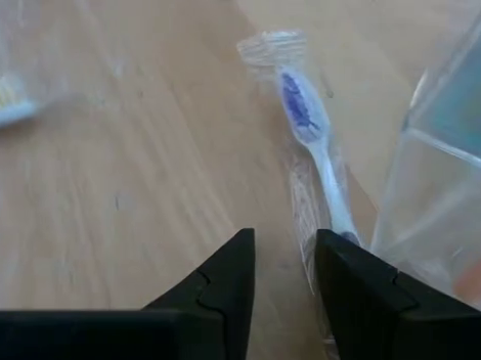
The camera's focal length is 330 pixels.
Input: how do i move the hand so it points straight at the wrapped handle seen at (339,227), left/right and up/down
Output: Right by 0.016 m, up by 0.008 m.
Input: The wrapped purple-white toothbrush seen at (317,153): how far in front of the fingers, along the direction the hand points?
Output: About 0.010 m.
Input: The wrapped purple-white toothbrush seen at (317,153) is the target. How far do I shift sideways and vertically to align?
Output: Right by 0.011 m, up by 0.027 m.
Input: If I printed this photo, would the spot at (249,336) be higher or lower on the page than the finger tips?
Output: Lower.
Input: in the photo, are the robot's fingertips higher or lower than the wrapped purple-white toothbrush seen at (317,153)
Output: Lower.
